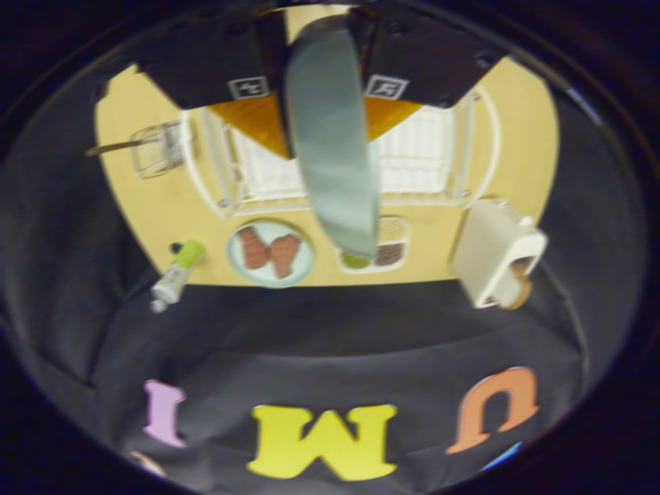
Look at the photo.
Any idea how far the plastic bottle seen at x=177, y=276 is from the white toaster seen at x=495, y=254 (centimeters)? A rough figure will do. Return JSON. {"answer_cm": 65}
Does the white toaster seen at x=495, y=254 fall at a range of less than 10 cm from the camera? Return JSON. {"answer": false}
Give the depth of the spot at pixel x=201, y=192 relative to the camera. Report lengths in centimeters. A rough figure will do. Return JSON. {"answer_cm": 27}
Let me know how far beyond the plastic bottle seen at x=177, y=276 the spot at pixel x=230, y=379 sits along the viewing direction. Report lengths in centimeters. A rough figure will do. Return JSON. {"answer_cm": 6}
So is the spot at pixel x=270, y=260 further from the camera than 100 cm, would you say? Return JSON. {"answer": false}
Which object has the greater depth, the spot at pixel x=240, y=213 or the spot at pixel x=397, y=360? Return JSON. {"answer": "spot at pixel x=397, y=360"}
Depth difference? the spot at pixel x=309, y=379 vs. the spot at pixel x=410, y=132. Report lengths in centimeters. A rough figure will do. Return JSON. {"answer_cm": 16}
